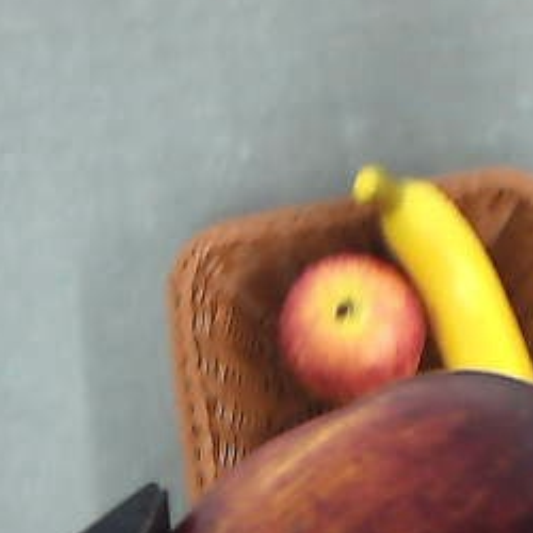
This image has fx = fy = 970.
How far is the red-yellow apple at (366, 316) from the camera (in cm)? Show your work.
True span ≈ 6.7 cm
Edges: (281, 352), (417, 296)
Span in pixels = √((417 − 281)² + (352 − 296)²) = 147 px
Distance from the camera = focal length × true span / span in pixels = 970 × 6.7 / 147 = 44.2 cm
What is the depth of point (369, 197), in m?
0.413
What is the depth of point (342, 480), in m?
0.101
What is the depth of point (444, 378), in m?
0.116
